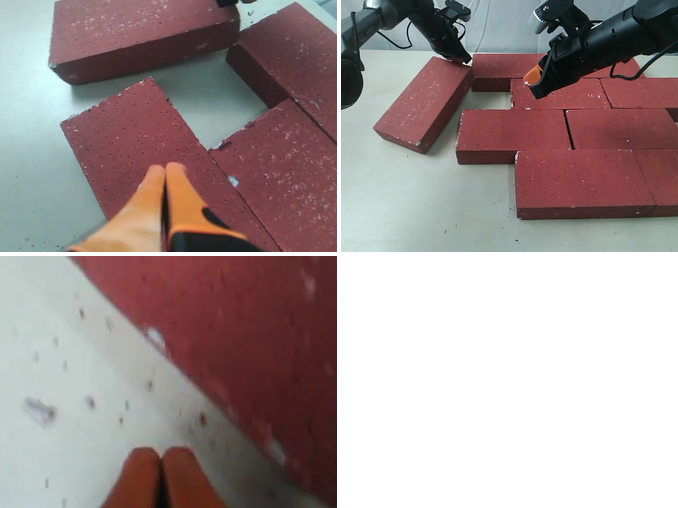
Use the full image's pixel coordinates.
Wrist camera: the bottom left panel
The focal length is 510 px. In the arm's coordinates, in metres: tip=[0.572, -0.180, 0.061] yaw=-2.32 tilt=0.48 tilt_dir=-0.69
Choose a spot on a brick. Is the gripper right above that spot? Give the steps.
Brick: pixel (314, 281)
Spot straight below the gripper: (164, 459)
Offset right in the picture: about 0.045 m
Offset up in the picture: about 0.057 m
Picture right, in the arm's axes = (cos(yaw), sin(yaw)) = (cos(-2.32), sin(-2.32)) = (-0.681, -0.732)
Picture up, in the arm's axes = (-sin(yaw), cos(yaw)) = (0.732, -0.681)
Move = offset right * picture right + offset up * picture up = 0.045 * (-0.681, -0.732) + 0.057 * (0.732, -0.681) = (0.011, -0.072) m
New position = tip + move = (0.572, -0.180) + (0.011, -0.072) = (0.583, -0.252) m
Length of the move = sqrt(0.011^2 + (-0.072)^2) = 0.073 m
Lined up (within 0.02 m)? 0.073 >= 0.02, so no
